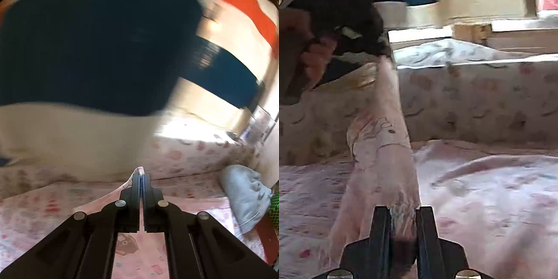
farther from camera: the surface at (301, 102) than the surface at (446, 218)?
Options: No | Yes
Yes
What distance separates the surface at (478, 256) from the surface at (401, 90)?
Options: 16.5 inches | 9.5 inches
16.5 inches
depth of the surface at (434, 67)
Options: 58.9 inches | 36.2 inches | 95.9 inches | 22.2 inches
22.2 inches
